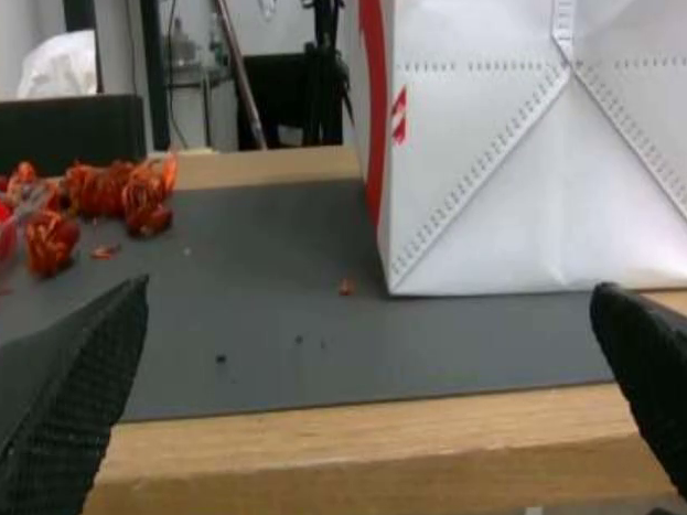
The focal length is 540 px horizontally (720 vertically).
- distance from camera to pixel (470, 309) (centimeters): 28.9
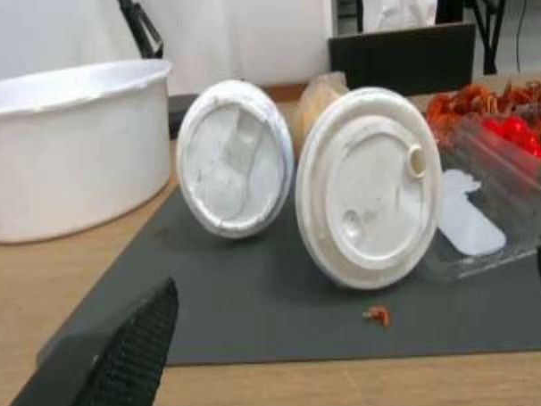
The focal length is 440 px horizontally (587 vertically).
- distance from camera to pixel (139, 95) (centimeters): 40.5
